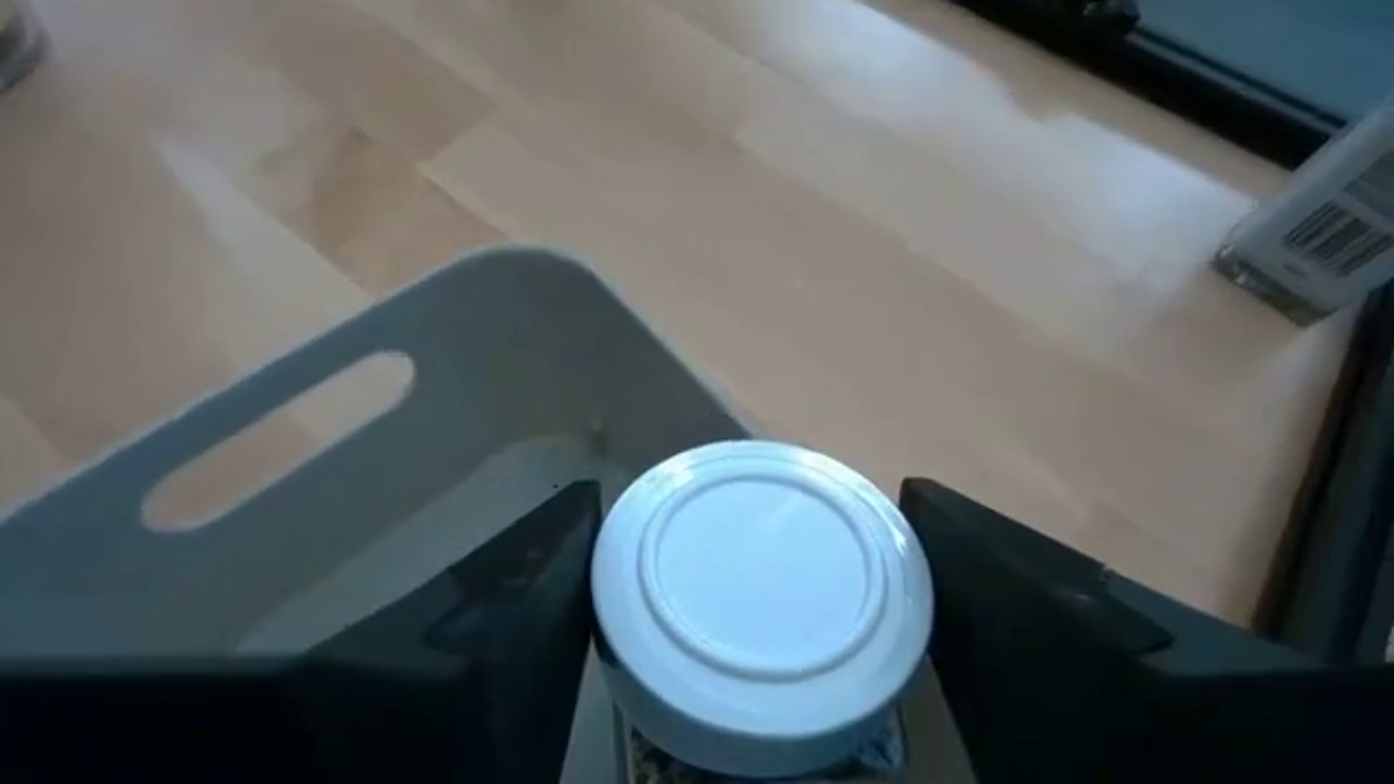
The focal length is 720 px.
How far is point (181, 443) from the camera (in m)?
0.136
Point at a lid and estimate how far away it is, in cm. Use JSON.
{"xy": [763, 589], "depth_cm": 8.8}
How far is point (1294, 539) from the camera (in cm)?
21.7
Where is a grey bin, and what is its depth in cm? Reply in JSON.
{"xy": [554, 399], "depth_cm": 19.1}
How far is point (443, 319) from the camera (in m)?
0.159
